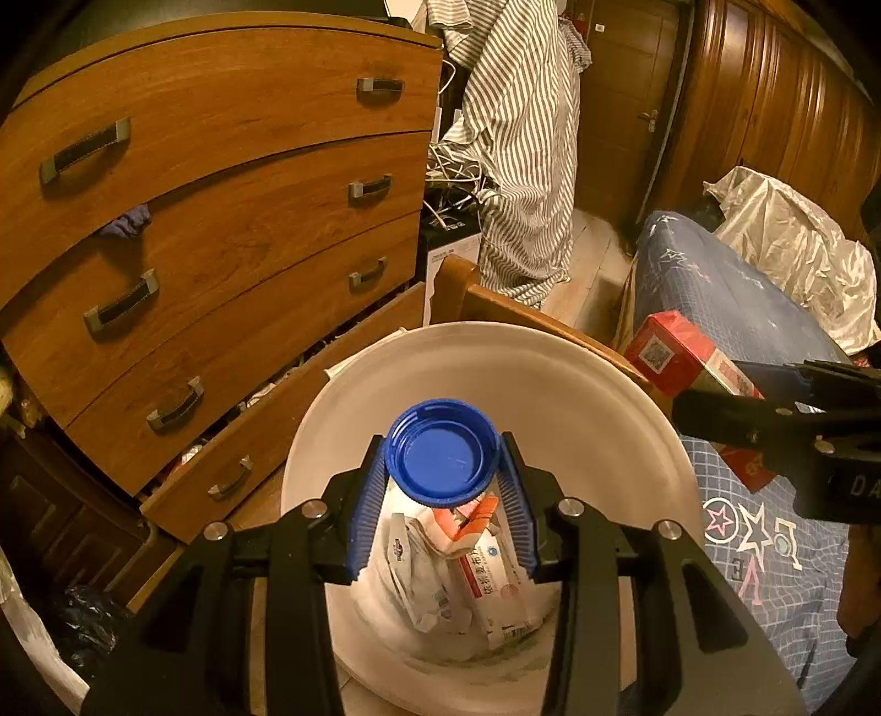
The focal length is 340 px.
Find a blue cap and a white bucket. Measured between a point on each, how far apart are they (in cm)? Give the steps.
Blue cap: pixel (441, 448), depth ~ 11.4 cm
White bucket: pixel (579, 421), depth ~ 24.1 cm
Gap across the image ~ 10.4 cm
Depth gap = 24.1 - 11.4 = 12.7 cm
Distance = sqrt(gap across the image**2 + depth gap**2) = sqrt(10.4**2 + 12.7**2) = 16.4 cm
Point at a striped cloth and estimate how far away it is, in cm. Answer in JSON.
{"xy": [515, 103], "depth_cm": 79.8}
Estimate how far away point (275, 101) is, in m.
0.262
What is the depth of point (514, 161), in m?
0.910
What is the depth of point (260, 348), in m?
0.465
